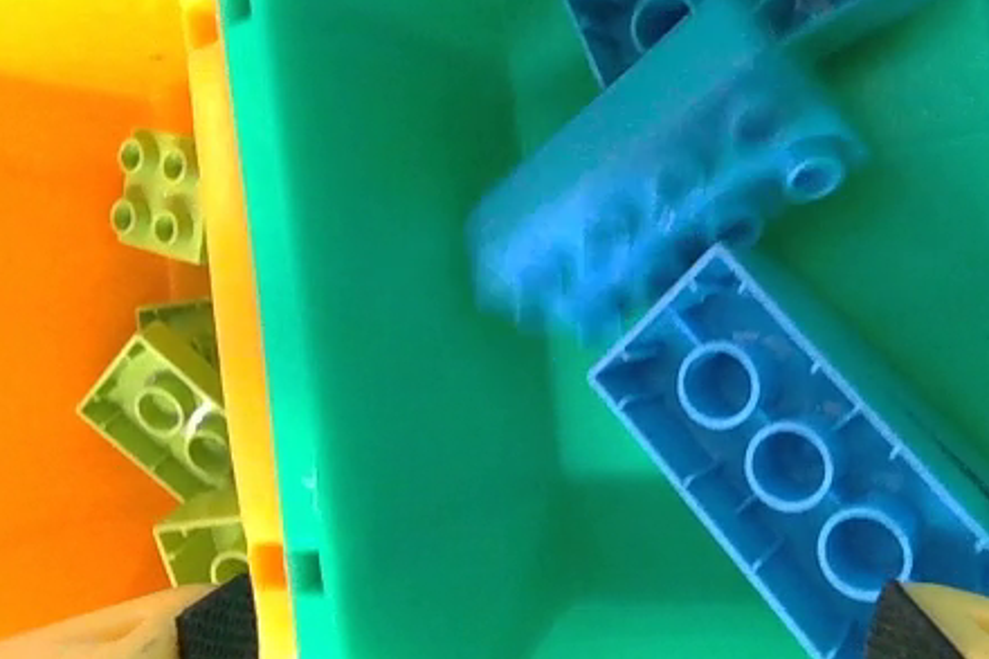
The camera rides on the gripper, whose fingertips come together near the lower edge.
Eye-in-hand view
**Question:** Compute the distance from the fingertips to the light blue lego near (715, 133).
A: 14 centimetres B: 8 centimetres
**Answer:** B

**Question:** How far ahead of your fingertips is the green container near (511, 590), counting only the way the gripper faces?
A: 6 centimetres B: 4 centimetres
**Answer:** A

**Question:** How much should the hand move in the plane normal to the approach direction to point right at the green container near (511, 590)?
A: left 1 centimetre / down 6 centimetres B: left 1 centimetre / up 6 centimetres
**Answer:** A

